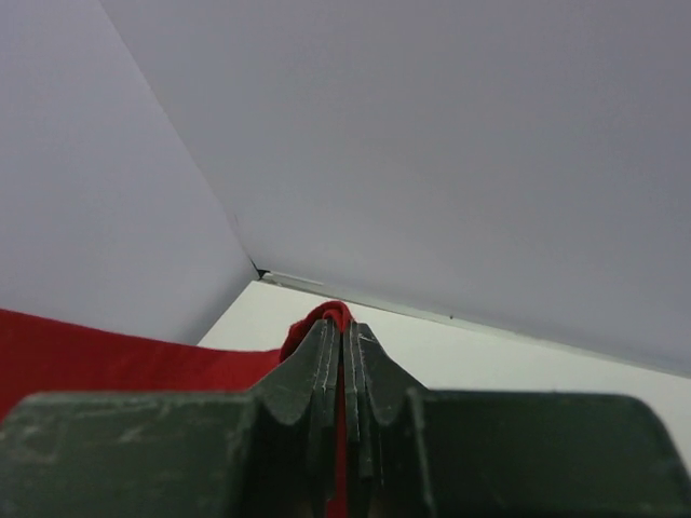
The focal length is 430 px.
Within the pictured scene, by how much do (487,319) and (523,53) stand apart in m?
0.478

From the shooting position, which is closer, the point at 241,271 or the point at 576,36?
the point at 576,36

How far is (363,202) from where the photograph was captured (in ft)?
2.402

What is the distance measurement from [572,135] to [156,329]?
84.1cm

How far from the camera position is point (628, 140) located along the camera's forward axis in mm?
449

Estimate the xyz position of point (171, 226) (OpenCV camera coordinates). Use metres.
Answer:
(-0.363, -0.066, 0.893)

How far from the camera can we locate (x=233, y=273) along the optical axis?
105.5 cm

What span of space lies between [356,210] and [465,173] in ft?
0.744

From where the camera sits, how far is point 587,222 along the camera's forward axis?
21.31 inches

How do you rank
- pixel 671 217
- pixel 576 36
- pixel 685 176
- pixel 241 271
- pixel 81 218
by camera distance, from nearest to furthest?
pixel 576 36 → pixel 685 176 → pixel 671 217 → pixel 81 218 → pixel 241 271

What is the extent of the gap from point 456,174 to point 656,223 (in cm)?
24.6

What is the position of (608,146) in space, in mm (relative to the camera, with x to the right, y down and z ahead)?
(292, -123, 464)

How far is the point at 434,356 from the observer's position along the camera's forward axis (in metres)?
0.749

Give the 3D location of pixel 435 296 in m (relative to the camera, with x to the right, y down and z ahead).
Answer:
(0.176, 0.074, 0.811)

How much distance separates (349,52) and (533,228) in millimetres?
344

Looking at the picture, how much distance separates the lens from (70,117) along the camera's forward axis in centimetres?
70.5

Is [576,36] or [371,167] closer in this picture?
[576,36]

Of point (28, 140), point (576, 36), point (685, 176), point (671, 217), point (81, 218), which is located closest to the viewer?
point (576, 36)

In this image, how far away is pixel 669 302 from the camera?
0.562 m

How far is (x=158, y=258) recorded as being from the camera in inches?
34.67

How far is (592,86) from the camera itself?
0.432 m

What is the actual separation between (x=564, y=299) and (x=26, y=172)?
869 millimetres

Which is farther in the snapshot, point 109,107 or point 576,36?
point 109,107
